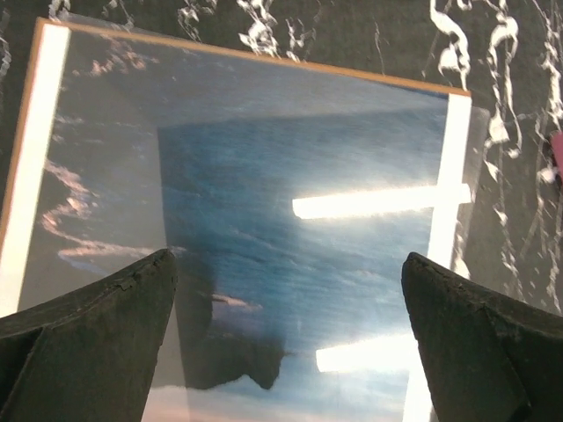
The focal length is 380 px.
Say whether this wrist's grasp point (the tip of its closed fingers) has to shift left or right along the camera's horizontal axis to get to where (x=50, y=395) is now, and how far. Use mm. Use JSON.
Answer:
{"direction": "left", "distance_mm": 48}

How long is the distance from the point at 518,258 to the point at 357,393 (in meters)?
0.148

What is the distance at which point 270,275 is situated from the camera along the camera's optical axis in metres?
0.256

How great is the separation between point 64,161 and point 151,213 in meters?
0.069

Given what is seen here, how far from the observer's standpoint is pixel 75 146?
0.861 ft

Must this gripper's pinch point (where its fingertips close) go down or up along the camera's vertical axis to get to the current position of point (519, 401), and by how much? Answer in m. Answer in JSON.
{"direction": "down", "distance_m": 0.018}

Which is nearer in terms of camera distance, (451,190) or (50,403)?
(50,403)

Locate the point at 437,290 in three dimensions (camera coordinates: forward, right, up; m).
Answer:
(0.112, 0.047, -0.024)

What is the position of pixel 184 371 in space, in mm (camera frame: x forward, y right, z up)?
(252, -64, -106)

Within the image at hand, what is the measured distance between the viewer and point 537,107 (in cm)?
26.8

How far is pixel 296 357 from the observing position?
253 millimetres

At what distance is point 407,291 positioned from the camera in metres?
0.142

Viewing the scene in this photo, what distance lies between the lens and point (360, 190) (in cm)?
26.0

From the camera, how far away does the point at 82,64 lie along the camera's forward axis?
265mm

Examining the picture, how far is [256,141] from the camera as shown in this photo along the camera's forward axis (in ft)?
0.861

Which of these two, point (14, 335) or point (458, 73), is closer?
point (14, 335)

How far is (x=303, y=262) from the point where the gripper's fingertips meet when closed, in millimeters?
109

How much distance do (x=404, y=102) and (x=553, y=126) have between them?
0.113 meters

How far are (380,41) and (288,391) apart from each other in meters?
0.251

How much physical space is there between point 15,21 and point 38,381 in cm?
28.9

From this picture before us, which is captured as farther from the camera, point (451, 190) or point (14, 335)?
point (451, 190)

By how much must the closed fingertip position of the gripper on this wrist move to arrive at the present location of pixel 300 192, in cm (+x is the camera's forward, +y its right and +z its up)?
(11.0, 1.0, 3.2)

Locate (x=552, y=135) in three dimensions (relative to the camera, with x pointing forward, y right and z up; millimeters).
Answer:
(267, 197, 55)

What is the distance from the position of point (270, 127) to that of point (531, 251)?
0.672ft

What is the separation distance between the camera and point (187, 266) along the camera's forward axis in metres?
0.256
